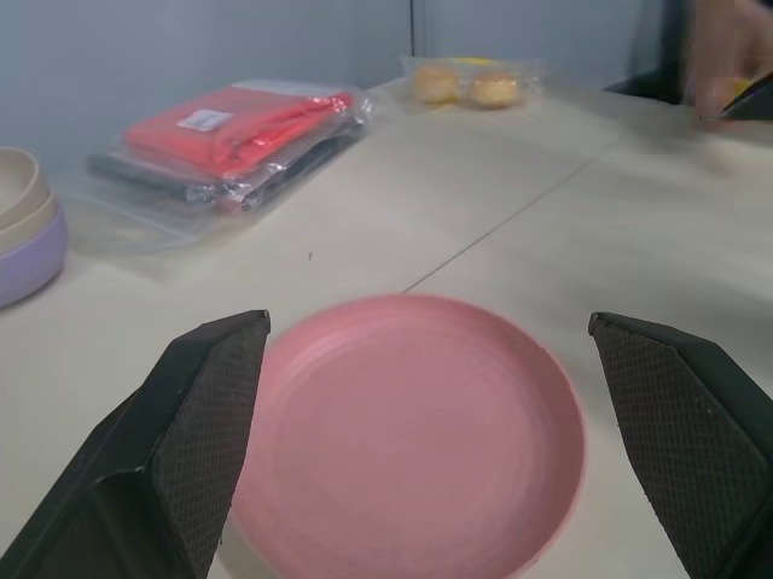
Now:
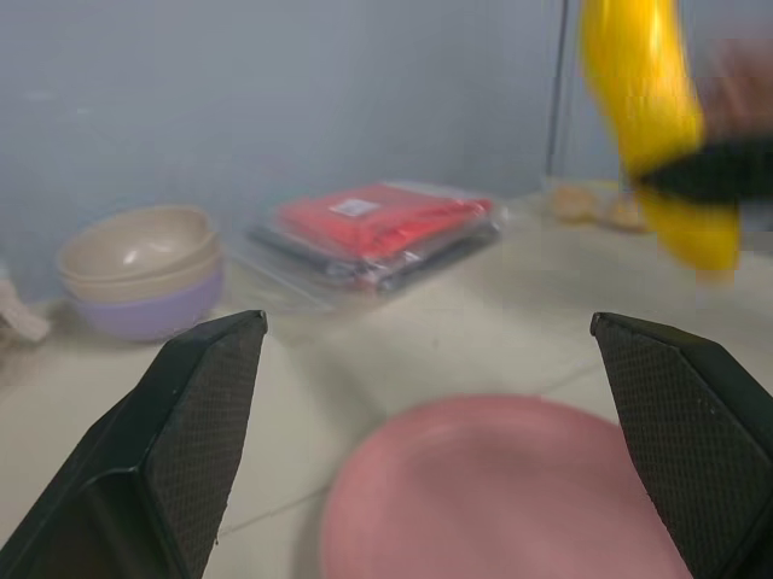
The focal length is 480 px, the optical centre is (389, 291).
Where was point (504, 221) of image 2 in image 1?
[367, 114]
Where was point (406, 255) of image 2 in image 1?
[269, 166]
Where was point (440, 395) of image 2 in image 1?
[319, 307]
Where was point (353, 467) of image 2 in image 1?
hidden
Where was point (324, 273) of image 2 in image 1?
[182, 200]
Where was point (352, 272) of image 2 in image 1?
[211, 194]
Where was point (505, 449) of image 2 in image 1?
[384, 348]
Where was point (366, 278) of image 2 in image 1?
[229, 198]
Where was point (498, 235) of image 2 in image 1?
[362, 130]
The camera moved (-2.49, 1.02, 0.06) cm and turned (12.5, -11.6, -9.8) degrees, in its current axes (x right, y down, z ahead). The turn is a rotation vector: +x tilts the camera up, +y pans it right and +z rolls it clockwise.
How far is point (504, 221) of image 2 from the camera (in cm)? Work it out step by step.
In image 1: (367, 114)
Lens distortion: small
Without the rotation = (367, 114) rotated by (-12.5, 11.6, 9.8) degrees = (484, 231)
Parallax in x = 484 - 504 = -20 px
Pixels from centre = 484 - 389 = 95 px
Depth = (focal length × move right - pixels from centre × move ahead) / parallax = (480 × (-2.49) - 95 × 0.06) / (-20) = (-1195.2 - 5.7) / (-20) = -1200.9 / (-20) = 60.0 cm
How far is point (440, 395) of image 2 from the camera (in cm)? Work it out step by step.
In image 1: (319, 307)
Lens distortion: small
Without the rotation = (319, 307) rotated by (-12.5, 11.6, 9.8) degrees = (405, 409)
Parallax in x = 405 - 440 = -35 px
Pixels from centre = 405 - 389 = 16 px
Depth = (focal length × move right - pixels from centre × move ahead) / parallax = (480 × (-2.49) - 16 × 0.06) / (-35) = (-1195.2 - 0.96) / (-35) = -1196.16 / (-35) = 34.2 cm
